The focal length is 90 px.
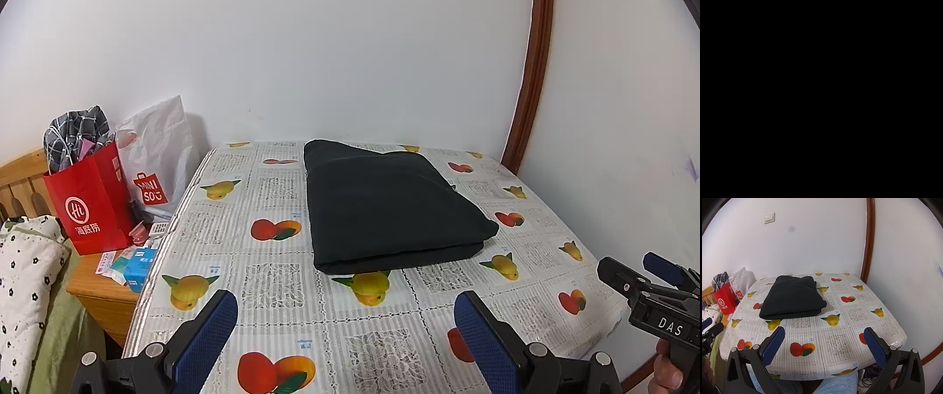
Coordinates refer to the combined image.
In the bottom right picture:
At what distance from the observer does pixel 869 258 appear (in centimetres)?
70.1

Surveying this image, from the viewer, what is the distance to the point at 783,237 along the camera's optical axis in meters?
0.545

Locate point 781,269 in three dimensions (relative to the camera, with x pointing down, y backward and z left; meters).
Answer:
(-0.264, -0.708, 0.371)

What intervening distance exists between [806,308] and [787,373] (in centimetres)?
25.6

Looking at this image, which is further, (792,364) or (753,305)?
(753,305)

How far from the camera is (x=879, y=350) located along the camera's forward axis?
7.1 centimetres

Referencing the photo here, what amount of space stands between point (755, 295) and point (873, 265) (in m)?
0.947

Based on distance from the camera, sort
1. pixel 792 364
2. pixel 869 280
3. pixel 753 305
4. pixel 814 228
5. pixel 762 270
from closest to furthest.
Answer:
pixel 792 364 < pixel 753 305 < pixel 814 228 < pixel 762 270 < pixel 869 280

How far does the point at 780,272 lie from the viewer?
721 mm

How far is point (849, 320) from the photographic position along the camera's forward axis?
0.383 meters

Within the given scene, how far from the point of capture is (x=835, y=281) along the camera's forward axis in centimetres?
66.2

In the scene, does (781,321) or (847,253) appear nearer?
(781,321)

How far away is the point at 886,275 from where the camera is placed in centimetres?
56.2

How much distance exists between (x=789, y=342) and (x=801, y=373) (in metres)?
0.117

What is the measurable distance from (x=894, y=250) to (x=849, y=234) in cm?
38.1

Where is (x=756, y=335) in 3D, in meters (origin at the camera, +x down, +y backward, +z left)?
(0.147, -0.293, 0.286)

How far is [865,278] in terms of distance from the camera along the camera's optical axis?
2.688 feet
